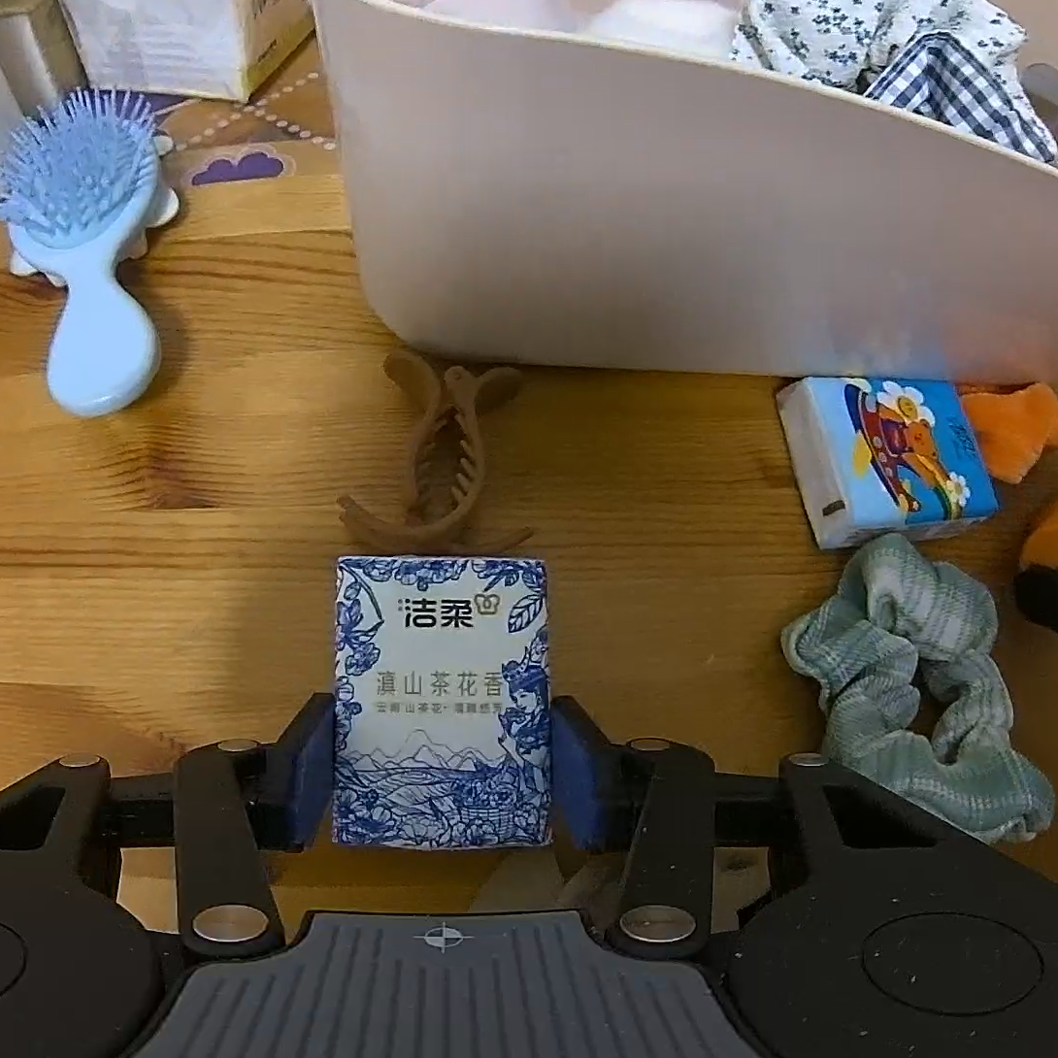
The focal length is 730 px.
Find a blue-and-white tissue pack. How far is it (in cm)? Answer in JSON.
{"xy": [442, 699], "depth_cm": 14.0}
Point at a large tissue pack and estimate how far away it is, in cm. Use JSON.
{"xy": [184, 10], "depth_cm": 19.7}
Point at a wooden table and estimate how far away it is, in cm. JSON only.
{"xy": [58, 544], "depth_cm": 18.4}
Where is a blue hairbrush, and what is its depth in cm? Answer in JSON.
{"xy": [79, 225], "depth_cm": 19.3}
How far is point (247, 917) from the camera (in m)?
0.062
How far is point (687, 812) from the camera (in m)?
0.082
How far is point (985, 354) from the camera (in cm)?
17.6
